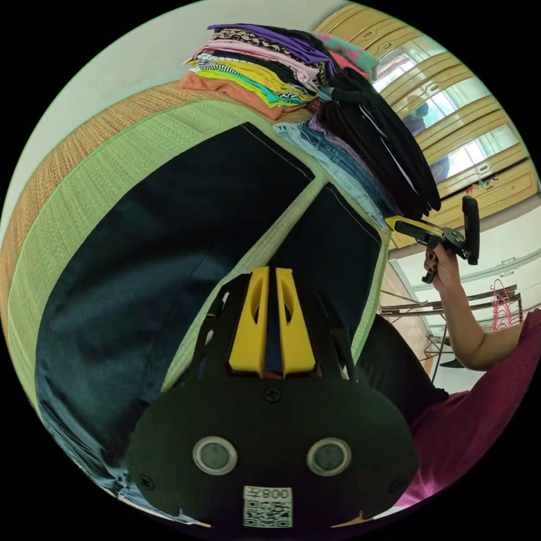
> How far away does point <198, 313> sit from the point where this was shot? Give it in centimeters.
30.3 centimeters
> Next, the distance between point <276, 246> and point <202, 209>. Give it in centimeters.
20.8 centimeters
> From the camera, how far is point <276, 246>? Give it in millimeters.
402 millimeters
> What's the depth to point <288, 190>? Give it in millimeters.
460 millimeters
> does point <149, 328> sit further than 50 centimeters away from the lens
No
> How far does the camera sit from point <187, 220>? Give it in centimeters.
32.2 centimeters
